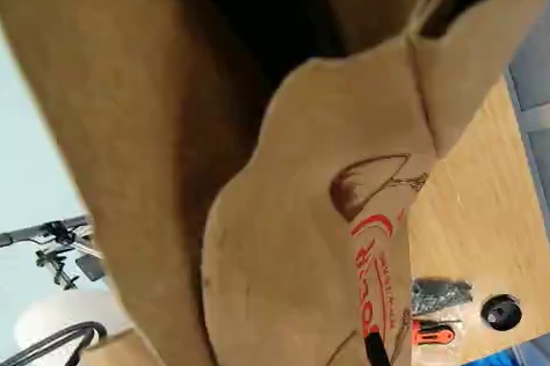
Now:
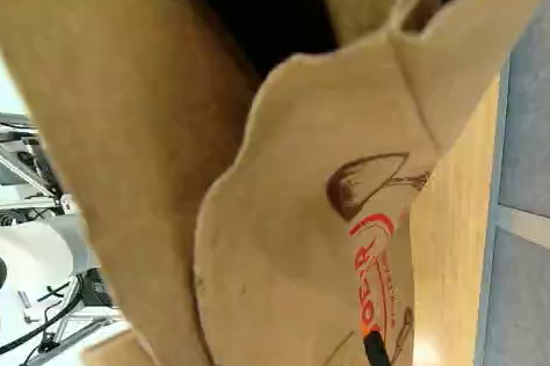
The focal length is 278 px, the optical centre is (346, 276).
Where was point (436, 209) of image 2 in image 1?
[468, 138]
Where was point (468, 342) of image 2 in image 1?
[542, 249]
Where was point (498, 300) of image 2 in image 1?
out of view
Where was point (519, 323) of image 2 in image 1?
out of view
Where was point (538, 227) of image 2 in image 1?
out of view
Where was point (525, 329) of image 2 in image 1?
out of view
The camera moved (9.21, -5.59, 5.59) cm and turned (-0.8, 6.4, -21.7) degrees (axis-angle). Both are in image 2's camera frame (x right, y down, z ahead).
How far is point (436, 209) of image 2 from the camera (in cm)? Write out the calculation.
Match in image 1: (468, 138)
Lens distortion: small
Without the rotation = (468, 138) rotated by (0.8, -6.4, 21.7) degrees = (474, 187)
Parallax in x = 474 − 436 = 38 px
Pixels from centre = 474 − 346 = 128 px
Depth = (focal length × move right − pixels from centre × move ahead) / parallax = (278 × 9.21 − 128 × 5.59) / 38 = (2560.38 − 715.52) / 38 = 1844.86 / 38 = 48.5 cm
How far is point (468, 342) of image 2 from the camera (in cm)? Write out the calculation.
Match in image 1: (542, 249)
Lens distortion: small
Without the rotation = (542, 249) rotated by (0.8, -6.4, 21.7) degrees = (496, 311)
Parallax in y = 311 − 342 = -31 px
Pixels from centre = 311 − 276 = 35 px
Depth = (focal length × move down − pixels from centre × move ahead) / parallax = (278 × (-5.59) − 35 × 5.59) / (-31) = (-1554.02 − 195.65) / (-31) = -1749.67 / (-31) = 56.4 cm
